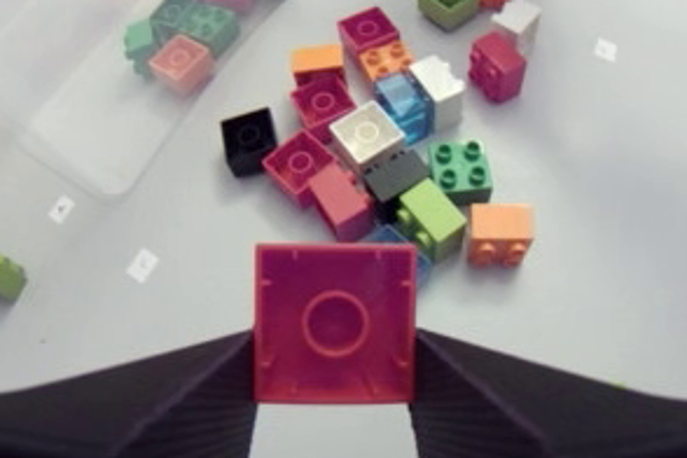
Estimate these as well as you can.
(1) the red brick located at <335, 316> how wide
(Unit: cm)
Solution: about 3.2 centimeters
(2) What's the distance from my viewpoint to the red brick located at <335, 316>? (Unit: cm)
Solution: about 10.4 centimeters
